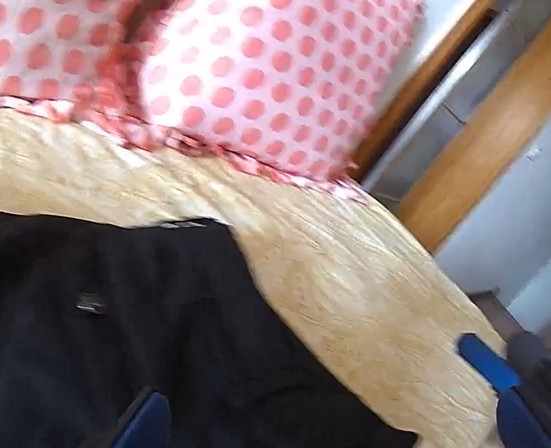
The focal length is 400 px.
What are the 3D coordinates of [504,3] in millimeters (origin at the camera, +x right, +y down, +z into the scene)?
(884, -960, 1267)

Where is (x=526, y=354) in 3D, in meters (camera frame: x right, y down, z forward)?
(0.116, 0.058, 0.151)

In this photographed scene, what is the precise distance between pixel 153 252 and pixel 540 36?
2.027 metres

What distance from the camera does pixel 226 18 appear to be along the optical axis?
17.81 inches

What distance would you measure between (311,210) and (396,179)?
1357mm

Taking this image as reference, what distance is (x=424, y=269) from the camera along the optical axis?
2.129 ft

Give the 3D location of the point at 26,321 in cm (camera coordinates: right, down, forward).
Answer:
(-12.7, 4.2, 16.7)

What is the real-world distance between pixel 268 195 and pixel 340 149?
0.185 m

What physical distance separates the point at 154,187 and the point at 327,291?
20.6 cm

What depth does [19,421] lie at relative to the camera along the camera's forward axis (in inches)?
4.80

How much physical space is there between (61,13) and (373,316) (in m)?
0.479

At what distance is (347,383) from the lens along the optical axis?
297 millimetres

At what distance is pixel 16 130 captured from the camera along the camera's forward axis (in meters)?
0.327

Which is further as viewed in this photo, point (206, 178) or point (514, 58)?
point (514, 58)

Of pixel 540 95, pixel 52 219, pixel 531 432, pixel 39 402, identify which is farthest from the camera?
pixel 540 95

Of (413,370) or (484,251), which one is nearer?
(413,370)

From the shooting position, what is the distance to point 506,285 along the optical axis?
3.598 meters

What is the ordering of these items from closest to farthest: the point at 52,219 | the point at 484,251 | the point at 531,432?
the point at 531,432, the point at 52,219, the point at 484,251

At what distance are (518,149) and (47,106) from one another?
6.007ft

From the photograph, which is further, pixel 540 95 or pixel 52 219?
pixel 540 95

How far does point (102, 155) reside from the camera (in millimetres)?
380

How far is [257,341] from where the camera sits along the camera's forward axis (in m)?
0.235

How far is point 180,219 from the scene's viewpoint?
14.33 inches
